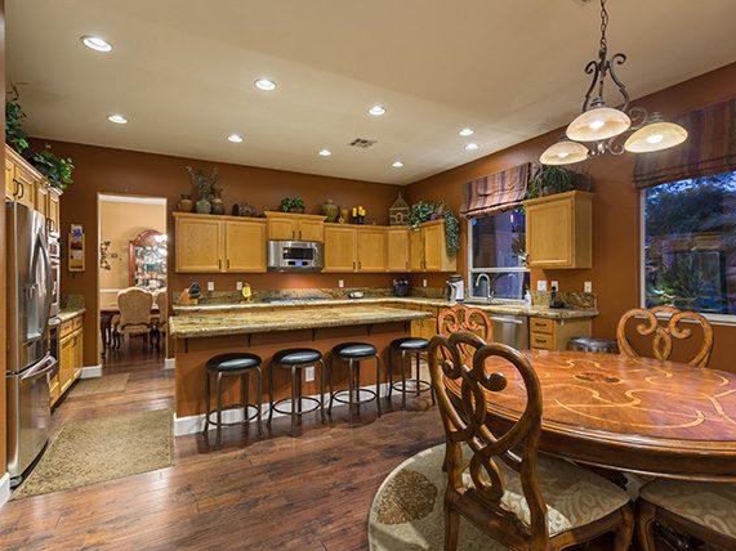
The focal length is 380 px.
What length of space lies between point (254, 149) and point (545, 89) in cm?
361

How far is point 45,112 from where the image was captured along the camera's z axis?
4.00 m

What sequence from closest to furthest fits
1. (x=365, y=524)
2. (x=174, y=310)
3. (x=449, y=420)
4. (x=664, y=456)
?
(x=664, y=456), (x=449, y=420), (x=365, y=524), (x=174, y=310)

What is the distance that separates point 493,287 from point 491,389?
15.2ft

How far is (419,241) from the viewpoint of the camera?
6425 millimetres

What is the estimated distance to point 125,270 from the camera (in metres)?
8.51

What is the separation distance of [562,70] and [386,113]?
5.50ft

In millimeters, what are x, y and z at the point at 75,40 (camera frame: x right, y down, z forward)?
(-2095, -1688, 2786)

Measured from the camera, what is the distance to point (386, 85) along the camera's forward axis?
11.2ft

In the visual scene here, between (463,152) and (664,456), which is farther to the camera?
(463,152)

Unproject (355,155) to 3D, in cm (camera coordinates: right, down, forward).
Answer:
(-18, -172, 543)

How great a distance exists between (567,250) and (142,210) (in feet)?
28.3

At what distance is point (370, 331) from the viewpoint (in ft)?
12.9

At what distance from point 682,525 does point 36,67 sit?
16.1ft

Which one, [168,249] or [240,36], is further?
[168,249]

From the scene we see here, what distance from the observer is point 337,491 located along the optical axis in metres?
2.32

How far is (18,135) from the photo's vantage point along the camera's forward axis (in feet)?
9.60

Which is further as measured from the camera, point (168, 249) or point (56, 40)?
point (168, 249)

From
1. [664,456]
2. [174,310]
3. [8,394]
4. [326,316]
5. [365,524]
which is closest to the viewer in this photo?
[664,456]

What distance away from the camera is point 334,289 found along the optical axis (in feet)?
21.8

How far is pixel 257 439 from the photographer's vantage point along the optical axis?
3050 mm

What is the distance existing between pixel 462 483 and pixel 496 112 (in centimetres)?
363

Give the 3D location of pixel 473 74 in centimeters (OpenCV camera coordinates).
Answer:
(89, -170, 319)
